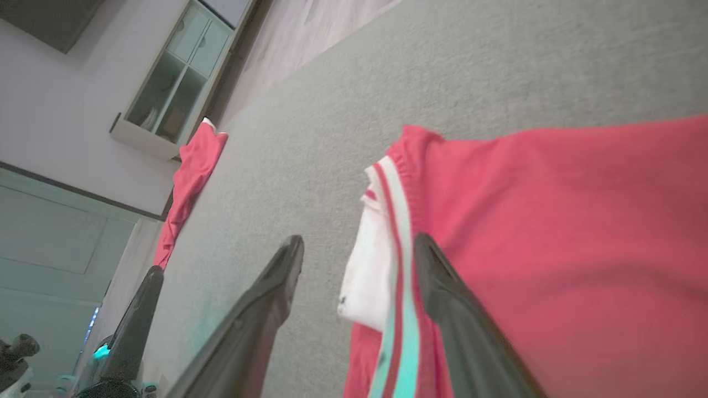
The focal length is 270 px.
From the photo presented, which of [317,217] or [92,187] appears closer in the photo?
[317,217]

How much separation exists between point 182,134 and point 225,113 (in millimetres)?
323

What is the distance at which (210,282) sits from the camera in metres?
0.321

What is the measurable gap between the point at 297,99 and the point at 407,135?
233mm

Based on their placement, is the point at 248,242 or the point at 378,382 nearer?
the point at 378,382

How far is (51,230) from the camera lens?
5.814 feet

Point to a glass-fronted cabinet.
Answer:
(171,104)

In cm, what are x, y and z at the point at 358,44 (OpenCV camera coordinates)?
(0.4, -18.7, 28.6)

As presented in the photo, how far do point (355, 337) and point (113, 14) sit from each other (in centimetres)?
250.3

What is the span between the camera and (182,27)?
170.7 cm

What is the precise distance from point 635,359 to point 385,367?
0.275ft

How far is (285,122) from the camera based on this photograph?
32.6 cm

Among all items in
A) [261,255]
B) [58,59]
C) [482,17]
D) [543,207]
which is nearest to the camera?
[543,207]

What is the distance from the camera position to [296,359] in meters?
0.191

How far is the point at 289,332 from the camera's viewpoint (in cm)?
20.2

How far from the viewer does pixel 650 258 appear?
8.2 cm

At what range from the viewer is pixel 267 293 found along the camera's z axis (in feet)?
0.256

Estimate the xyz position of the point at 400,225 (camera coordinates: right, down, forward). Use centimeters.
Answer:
(2.1, 0.2, 12.8)
